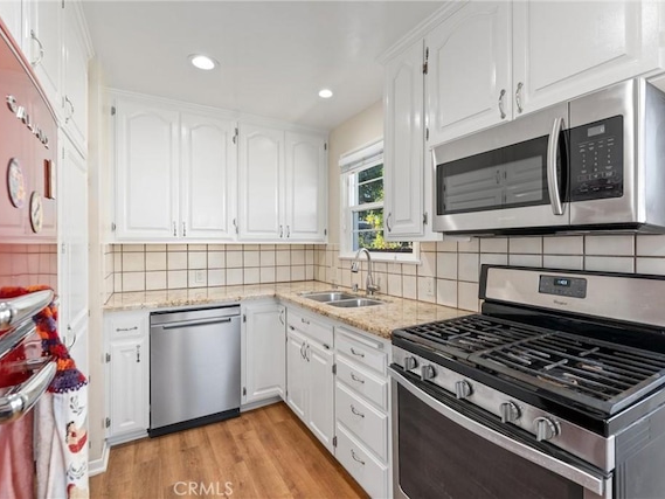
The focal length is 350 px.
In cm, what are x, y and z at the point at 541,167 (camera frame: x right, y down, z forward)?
(72, -28, 118)

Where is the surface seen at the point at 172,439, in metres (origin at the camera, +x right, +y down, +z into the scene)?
(-1.07, 1.27, 2.33)

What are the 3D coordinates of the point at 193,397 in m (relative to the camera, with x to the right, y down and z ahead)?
(-0.97, 1.04, 2.45)

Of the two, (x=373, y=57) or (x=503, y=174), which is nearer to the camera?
(x=503, y=174)

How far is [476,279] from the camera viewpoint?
6.00ft

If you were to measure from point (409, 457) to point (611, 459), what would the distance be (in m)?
0.77

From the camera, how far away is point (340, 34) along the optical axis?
1.79 metres

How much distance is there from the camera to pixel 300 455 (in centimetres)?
214

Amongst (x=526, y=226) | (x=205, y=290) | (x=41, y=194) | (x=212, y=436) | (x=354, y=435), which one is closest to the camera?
(x=41, y=194)

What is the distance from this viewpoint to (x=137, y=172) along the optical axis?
255cm

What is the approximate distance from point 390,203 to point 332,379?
1.06 m

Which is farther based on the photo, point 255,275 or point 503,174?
point 255,275

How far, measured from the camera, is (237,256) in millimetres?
3210

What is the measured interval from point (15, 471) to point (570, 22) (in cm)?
176

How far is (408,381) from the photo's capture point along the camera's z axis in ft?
4.37

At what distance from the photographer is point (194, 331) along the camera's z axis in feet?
8.02

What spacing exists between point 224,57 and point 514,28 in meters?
1.53

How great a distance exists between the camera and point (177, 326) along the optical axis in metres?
2.38

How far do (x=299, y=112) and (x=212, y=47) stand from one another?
105 centimetres

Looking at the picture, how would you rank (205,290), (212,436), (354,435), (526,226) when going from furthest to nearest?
(205,290) > (212,436) > (354,435) > (526,226)

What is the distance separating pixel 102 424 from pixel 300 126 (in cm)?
267

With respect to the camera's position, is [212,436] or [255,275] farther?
[255,275]

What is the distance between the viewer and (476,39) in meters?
1.44
